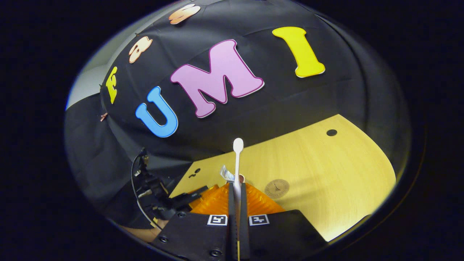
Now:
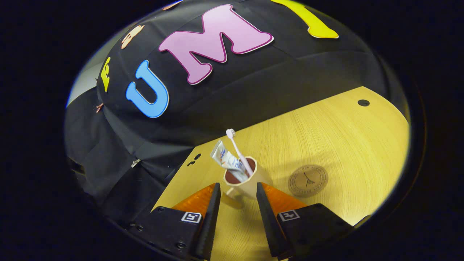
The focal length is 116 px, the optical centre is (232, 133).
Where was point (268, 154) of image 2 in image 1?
[253, 171]
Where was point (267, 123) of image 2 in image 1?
[254, 147]
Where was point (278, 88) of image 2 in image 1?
[264, 123]
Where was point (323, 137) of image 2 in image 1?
[291, 161]
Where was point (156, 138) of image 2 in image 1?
[160, 153]
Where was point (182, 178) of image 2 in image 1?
[185, 188]
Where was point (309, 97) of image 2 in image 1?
[287, 128]
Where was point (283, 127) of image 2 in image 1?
[265, 152]
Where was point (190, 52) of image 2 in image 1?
[198, 90]
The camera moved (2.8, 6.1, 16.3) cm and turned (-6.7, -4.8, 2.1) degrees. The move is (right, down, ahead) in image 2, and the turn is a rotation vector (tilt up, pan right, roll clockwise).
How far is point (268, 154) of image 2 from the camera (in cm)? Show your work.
Match in image 1: (253, 171)
Lens distortion: too large to triangulate
Depth ~ 34.6 cm
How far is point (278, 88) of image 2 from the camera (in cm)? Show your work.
Match in image 1: (264, 123)
Lens distortion: too large to triangulate
Depth ~ 38.0 cm
